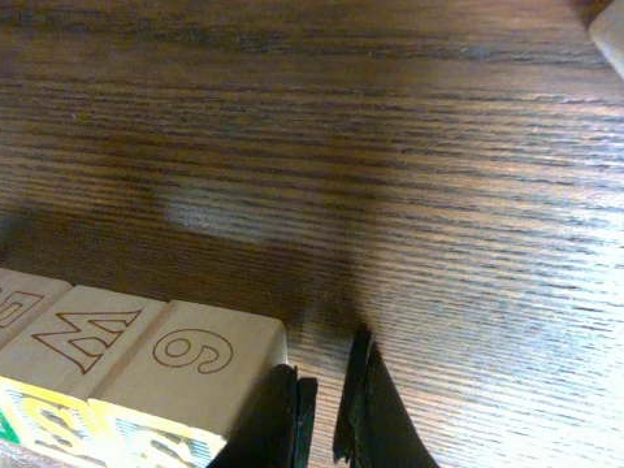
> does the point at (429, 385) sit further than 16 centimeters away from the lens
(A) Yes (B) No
B
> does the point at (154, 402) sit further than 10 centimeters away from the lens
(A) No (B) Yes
A
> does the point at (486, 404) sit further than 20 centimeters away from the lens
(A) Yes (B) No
B
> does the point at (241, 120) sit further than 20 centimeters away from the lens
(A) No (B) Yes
A
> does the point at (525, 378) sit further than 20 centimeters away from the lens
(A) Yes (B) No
B
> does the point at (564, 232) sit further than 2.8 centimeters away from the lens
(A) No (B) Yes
B
